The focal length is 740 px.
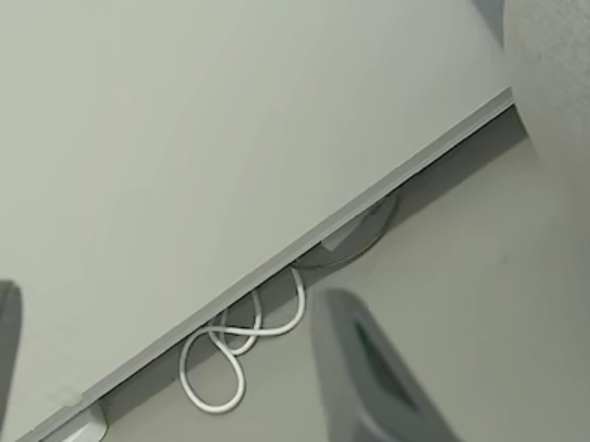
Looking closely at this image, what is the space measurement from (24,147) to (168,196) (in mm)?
160

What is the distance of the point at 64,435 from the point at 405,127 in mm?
589

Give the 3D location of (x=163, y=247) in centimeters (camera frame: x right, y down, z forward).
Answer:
(-14.9, 2.9, 81.3)

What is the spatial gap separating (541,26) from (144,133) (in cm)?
43.2

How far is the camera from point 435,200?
2.931ft

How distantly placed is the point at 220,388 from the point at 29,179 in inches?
13.49

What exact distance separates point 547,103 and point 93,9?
42.3 cm

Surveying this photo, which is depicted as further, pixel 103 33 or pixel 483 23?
pixel 483 23

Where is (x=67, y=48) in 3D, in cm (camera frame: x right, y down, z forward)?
(-21.5, -16.4, 67.8)

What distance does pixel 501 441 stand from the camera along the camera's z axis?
63.3 centimetres

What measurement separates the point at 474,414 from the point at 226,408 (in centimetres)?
30.4

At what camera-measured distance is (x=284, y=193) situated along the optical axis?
81.5 cm

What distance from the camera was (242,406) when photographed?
83.6 cm

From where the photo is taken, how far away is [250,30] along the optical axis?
71.3 centimetres

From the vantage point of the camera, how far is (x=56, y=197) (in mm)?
750

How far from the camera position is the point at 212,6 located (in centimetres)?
69.4

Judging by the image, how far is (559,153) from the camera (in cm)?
44.6

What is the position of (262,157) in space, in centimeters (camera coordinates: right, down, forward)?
(-3.7, -6.7, 78.5)

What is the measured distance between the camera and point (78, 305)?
0.827 meters
